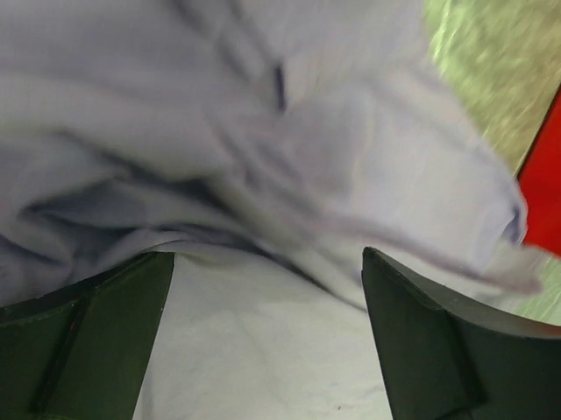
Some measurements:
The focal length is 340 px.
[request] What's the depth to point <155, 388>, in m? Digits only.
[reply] 0.186
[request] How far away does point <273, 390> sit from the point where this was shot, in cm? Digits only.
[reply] 24.5
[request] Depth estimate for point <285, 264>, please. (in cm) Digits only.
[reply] 18.9
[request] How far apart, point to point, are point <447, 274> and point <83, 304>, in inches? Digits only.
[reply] 11.8
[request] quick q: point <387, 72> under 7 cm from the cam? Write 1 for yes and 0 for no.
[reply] 0
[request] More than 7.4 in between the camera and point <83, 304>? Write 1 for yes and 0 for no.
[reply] 0
